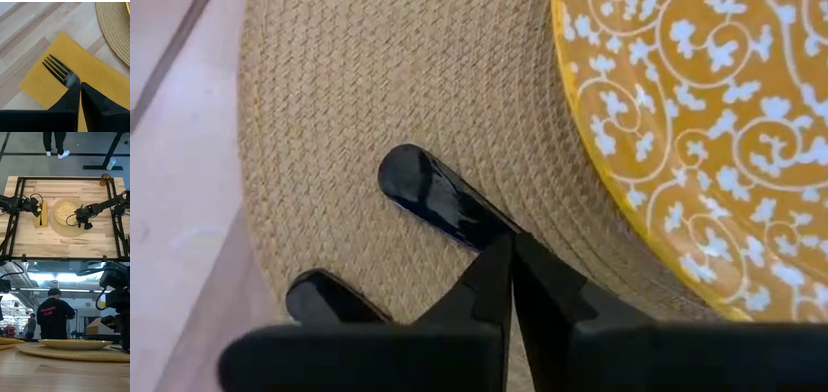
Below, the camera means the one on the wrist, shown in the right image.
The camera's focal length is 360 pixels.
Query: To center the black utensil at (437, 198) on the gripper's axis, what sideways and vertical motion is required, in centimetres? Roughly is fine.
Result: left by 2cm, up by 2cm
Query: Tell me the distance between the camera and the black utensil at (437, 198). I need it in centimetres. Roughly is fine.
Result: 11cm
